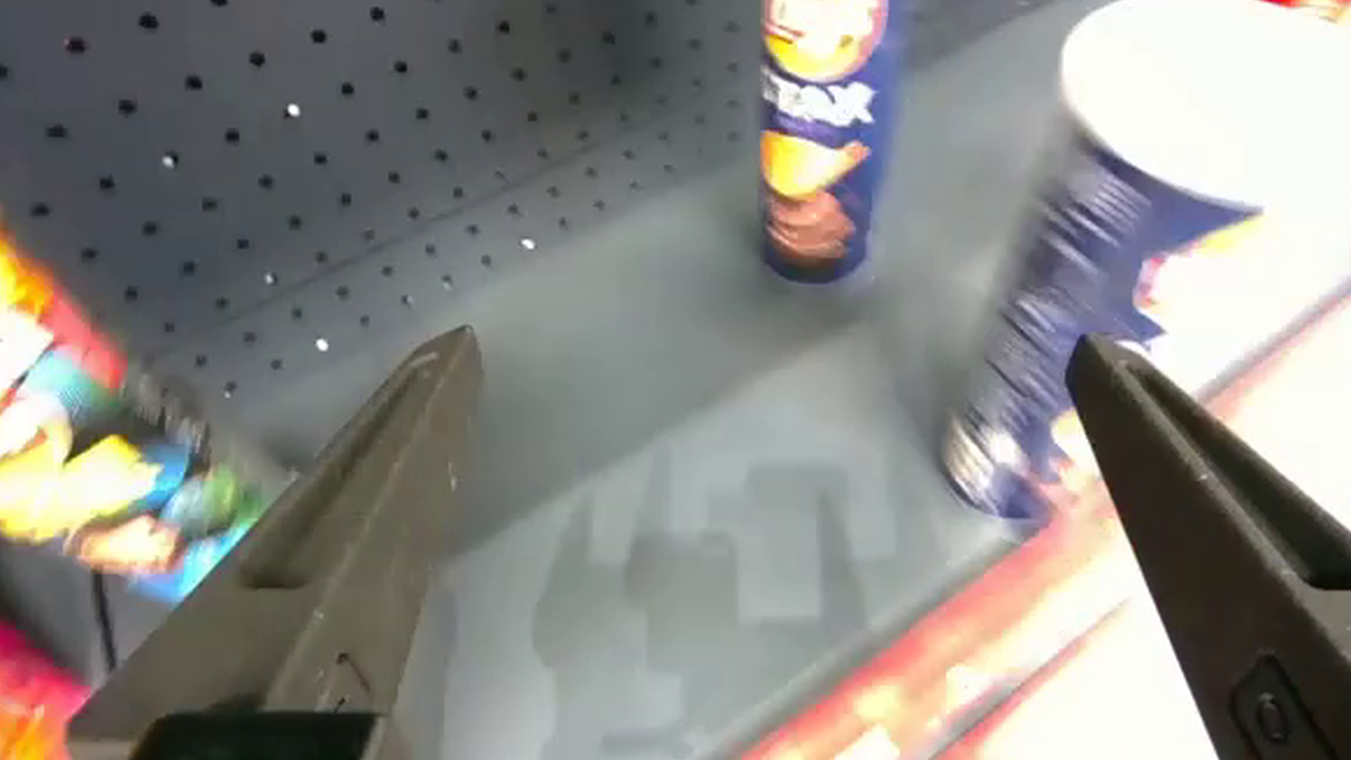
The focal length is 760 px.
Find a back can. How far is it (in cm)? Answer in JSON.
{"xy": [821, 122], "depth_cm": 33.9}
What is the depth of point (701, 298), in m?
0.430
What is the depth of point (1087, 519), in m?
0.341
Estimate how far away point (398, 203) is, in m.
0.383
